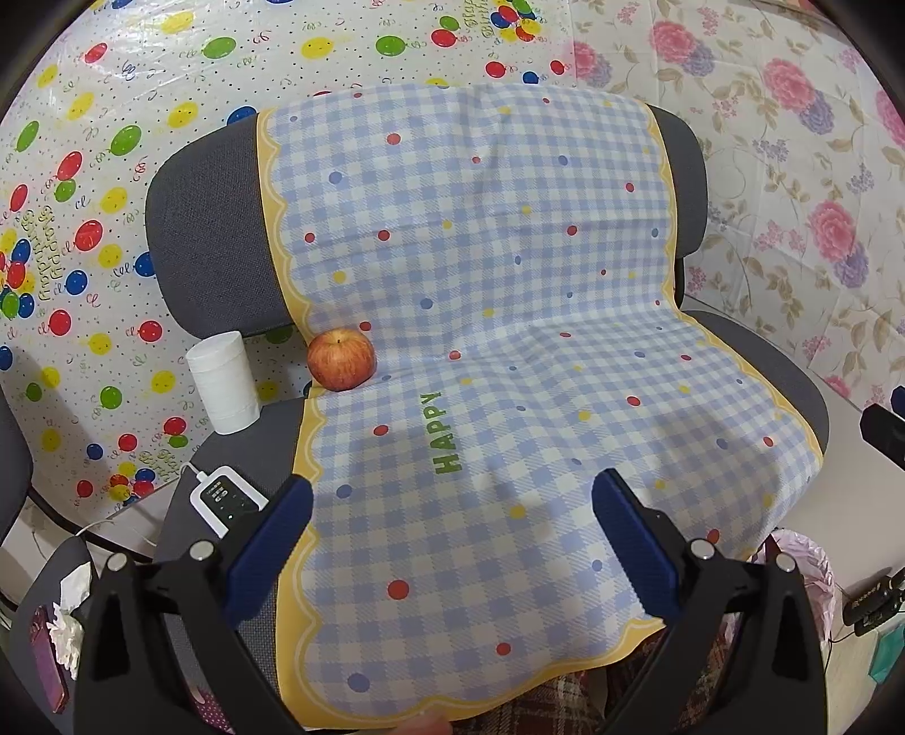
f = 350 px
Operator: If I poke the white paper roll on its left side, will it slide toward the centre of the photo?
Robot: yes
Operator: With columns numbered from the right edge, is the column shift that would bring the white paper roll to the centre positive or negative?
Robot: negative
